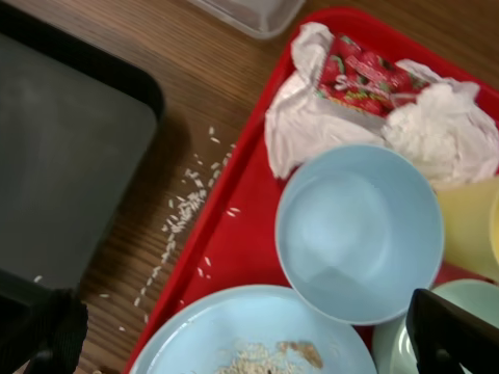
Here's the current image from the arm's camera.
- My fingers vs the blue bowl at column 361, row 237: how far apart, left to right? Report lengths in centimeters. Round it.
- Roughly 9 centimeters to the right.
- Forward gap along the tool axis between gripper tips and the blue bowl at column 361, row 237? Report lengths in centimeters. Round it.
- About 15 centimeters, forward only.
- How far in front of the tool tip does the red tray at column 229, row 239 sit along the tool axis, ignoring sideways offset? Report lengths in centimeters. Round it.
- Estimated 14 centimeters.
- does the tool need to go right to center on the red tray
(Y/N)
- N
